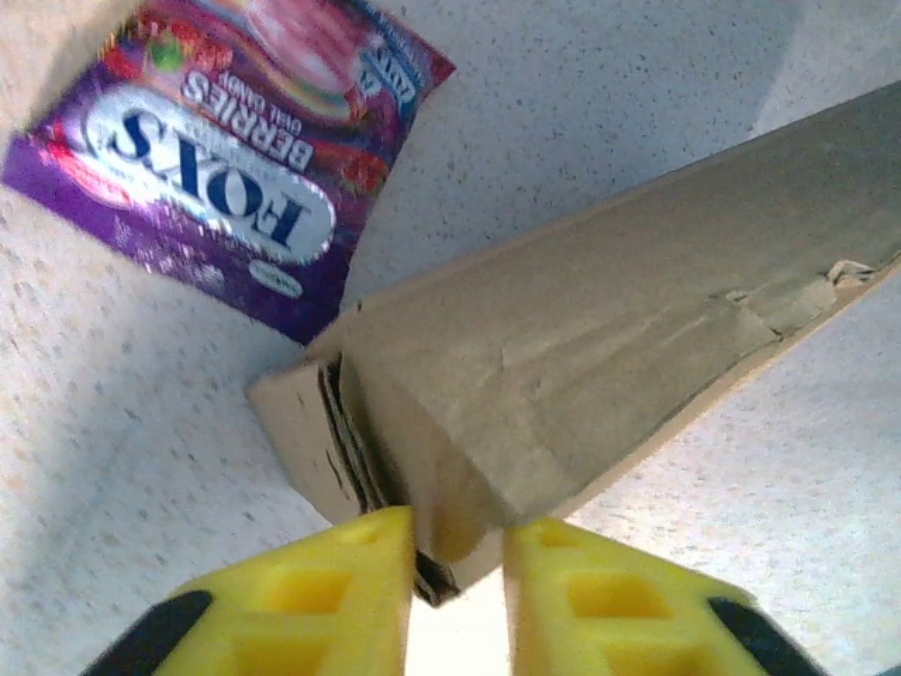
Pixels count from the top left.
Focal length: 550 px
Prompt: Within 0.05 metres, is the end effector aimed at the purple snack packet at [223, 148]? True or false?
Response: False

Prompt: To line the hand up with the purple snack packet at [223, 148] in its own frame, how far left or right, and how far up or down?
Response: Left 9.4 centimetres and up 4.1 centimetres.

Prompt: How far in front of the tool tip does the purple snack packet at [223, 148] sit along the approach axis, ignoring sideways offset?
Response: Approx. 15.6 centimetres.

